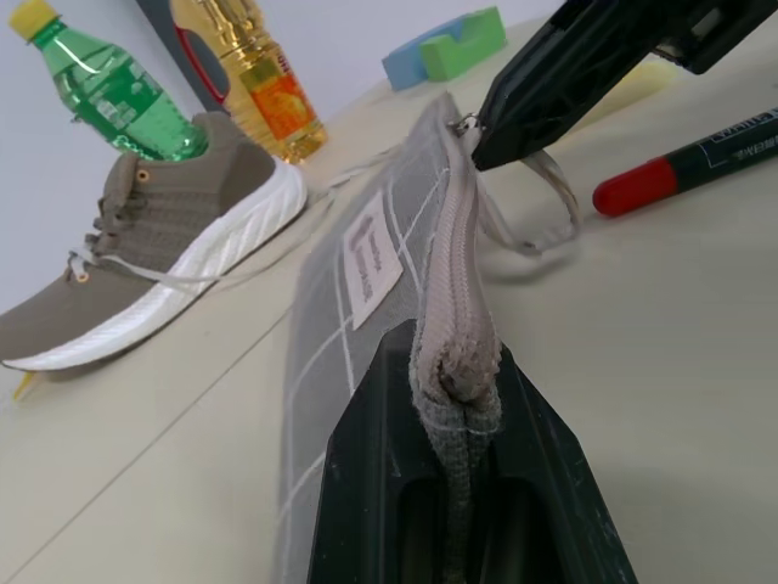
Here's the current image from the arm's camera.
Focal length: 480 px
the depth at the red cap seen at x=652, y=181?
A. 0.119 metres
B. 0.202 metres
B
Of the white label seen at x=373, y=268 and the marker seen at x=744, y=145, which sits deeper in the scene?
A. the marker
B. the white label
A
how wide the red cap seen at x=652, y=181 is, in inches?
0.6 inches.
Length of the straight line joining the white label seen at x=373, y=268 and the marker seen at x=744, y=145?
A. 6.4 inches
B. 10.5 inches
A
